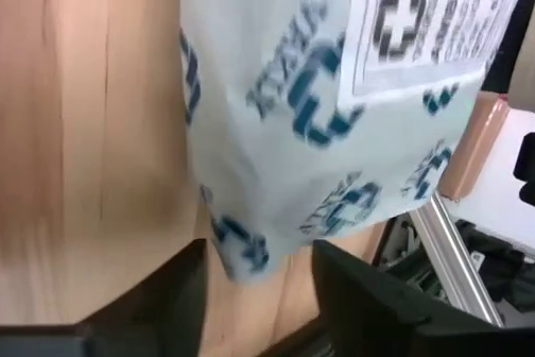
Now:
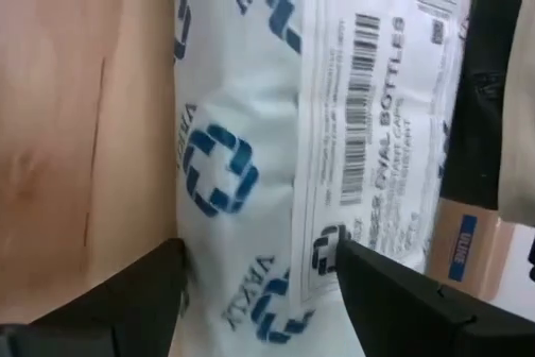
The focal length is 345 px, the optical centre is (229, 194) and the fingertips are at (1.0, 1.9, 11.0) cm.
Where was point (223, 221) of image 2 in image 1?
out of view
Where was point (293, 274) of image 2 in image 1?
[348, 47]
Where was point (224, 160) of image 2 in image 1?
out of view
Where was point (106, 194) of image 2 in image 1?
out of view
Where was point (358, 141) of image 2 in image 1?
out of view
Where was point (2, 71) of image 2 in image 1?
out of view
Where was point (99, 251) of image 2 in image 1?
[72, 33]
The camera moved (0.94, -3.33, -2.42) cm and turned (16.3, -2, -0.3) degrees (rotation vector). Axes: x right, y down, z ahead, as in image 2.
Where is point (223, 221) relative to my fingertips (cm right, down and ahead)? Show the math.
Match in image 1: out of view, so can't triangulate
Estimated depth ≈ 9.4 cm
Right of the camera = (x - centre x) * depth / focal length = (223 - 229) * 9.4 / 345 = -0.2 cm
Down from the camera = (y - centre y) * depth / focal length = (221 - 194) * 9.4 / 345 = 0.7 cm
Offset = (right, down, depth) - fingertips = (-0.2, 0.7, 9.4) - (1.0, 1.9, 11.0) = (-1.2, -1.2, -1.6) cm
Between the fingers? maybe
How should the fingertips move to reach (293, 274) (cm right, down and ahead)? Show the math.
Match in image 1: (348, 47)
Lens distortion: small
With the camera's turn undone = (348, 47) rotated by (-16.3, 2, 0.3) degrees = (353, 153)
Shift in y = 153 - 274 = -121 px
Pixels from centre = 153 - 194 = -41 px
Depth = (focal length * move down - pixels from centre * move ahead) / shift = (345 * (-3.33) - (-41) * (-2.42)) / (-121) = (-1148.85 - 99.22) / (-121) = -1248.07 / (-121) = 10.3 cm
Right of the camera = (x - centre x) * depth / focal length = (293 - 229) * 10.3 / 345 = 1.9 cm
Down from the camera = (y - centre y) * depth / focal length = (274 - 194) * 10.3 / 345 = 2.4 cm
Offset = (right, down, depth) - fingertips = (1.9, 2.4, 10.3) - (1.0, 1.9, 11.0) = (0.9, 0.5, -0.7) cm
Between the fingers? yes
